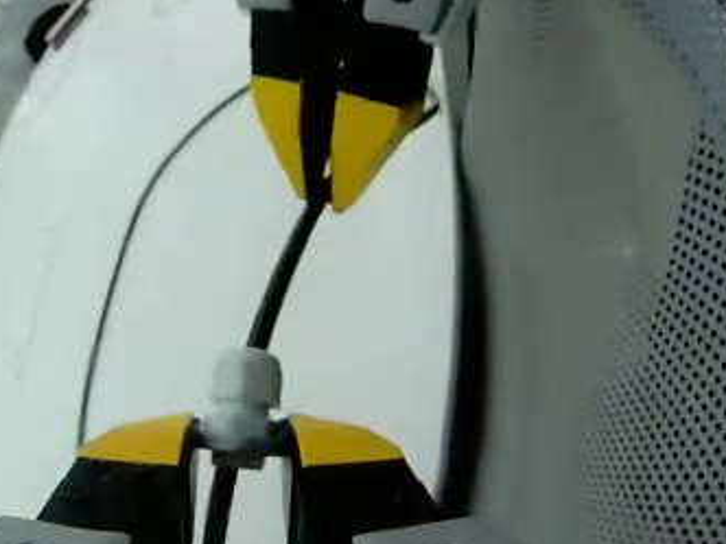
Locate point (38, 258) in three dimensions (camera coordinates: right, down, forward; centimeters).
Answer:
(-49.8, -0.8, 59.1)

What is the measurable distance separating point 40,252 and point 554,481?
725 mm

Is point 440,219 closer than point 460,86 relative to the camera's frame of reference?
Yes

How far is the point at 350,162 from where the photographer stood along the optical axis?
0.139m

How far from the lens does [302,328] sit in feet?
1.178

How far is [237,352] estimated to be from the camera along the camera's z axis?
118 mm

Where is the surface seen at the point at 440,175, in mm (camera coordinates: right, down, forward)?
(62, -72, 354)

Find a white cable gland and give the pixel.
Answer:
(243, 403)

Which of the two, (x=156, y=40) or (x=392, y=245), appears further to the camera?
(x=156, y=40)

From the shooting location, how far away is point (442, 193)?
34.8 cm

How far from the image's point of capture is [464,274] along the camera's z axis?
1.069ft

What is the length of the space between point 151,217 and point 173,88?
21.9 cm

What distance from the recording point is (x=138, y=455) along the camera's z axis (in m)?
0.081

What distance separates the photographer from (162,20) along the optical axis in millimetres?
691

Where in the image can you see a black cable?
(285, 265)

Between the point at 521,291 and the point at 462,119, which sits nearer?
the point at 521,291

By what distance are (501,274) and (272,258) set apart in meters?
0.196

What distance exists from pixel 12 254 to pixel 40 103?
47.3cm

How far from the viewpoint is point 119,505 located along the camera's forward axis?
0.063 m
